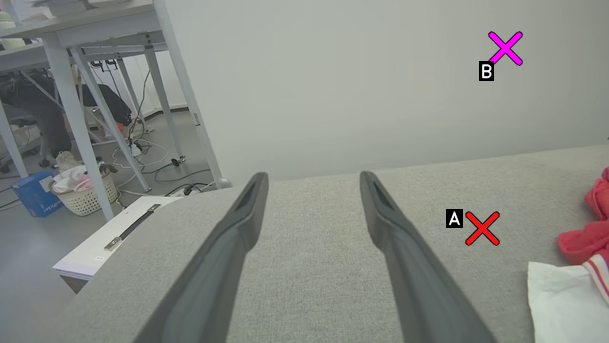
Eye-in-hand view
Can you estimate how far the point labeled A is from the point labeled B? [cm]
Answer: 48.7
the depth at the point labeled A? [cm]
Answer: 27.1
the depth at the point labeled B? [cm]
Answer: 51.2
